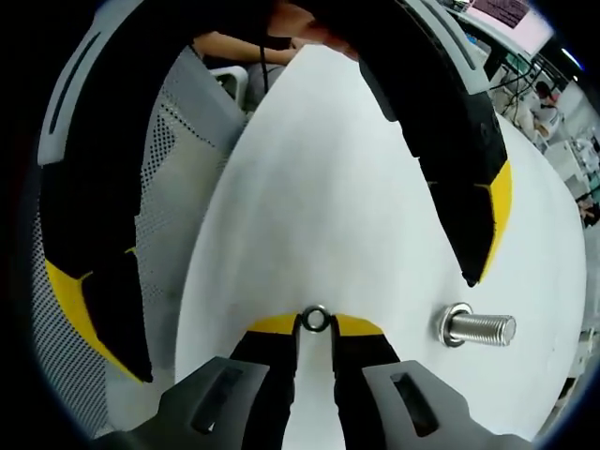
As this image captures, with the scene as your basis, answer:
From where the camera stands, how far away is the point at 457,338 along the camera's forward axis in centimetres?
9.4

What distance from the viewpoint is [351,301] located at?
125 mm

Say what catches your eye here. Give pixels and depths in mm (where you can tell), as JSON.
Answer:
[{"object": "mesh chair", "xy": [178, 159]}, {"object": "small steel washer", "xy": [316, 320], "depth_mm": 121}]

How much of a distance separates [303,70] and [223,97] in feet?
0.426

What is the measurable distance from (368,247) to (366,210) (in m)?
0.028

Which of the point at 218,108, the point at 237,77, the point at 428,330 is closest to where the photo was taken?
the point at 428,330

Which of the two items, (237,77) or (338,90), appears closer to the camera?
(338,90)

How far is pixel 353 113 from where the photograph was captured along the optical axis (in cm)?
17.7

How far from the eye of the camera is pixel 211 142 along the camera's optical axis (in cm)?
16.4

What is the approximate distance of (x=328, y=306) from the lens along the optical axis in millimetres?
124

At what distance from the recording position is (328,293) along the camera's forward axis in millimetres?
127

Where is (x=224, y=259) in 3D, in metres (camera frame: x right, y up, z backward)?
(-0.060, -0.022, -0.134)

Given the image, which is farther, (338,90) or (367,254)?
(338,90)

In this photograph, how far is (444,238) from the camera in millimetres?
137

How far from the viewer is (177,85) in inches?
4.14

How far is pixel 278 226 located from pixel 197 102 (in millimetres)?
135

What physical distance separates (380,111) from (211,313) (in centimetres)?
24.8

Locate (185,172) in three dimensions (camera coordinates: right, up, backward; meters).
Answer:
(-0.113, 0.052, -0.153)
